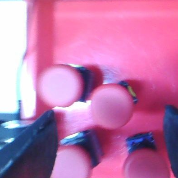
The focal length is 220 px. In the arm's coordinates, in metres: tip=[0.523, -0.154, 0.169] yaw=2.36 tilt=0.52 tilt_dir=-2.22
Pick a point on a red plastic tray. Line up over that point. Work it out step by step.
Red plastic tray: pixel (154, 38)
Where the gripper would land: (119, 115)
Gap right in the picture ~ 0.041 m
Gap up in the picture ~ 0.081 m
Picture right, in the arm's axes = (cos(yaw), sin(yaw)) = (cos(2.36), sin(2.36)) = (-0.710, 0.704)
Picture up, in the arm's axes = (-sin(yaw), cos(yaw)) = (-0.704, -0.710)
Move = gap right * picture right + gap up * picture up = 0.041 * (-0.710, 0.704) + 0.081 * (-0.704, -0.710) = (-0.086, -0.029) m
New position = tip + move = (0.523, -0.154) + (-0.086, -0.029) = (0.437, -0.183) m
Distance to move = sqrt((-0.086)**2 + (-0.029)**2) = 0.091 m
Lined up already (within 0.02 m)? 0.091 >= 0.02, so no
